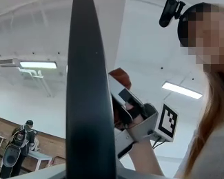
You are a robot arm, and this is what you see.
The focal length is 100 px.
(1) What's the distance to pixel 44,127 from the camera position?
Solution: From the lens, pixel 44,127 is about 306 cm away.
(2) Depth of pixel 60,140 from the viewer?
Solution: Pixel 60,140 lies at roughly 295 cm from the camera.
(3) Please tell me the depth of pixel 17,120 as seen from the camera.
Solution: Seen from the camera, pixel 17,120 lies at a depth of 291 cm.
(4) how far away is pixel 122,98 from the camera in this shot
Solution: In this image, the depth of pixel 122,98 is roughly 19 cm.
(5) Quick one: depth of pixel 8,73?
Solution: The distance between the lens and pixel 8,73 is 330 cm.
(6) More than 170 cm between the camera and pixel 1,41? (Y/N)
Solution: Y
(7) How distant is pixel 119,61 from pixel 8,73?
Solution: The Euclidean distance from pixel 8,73 to pixel 119,61 measures 469 cm.
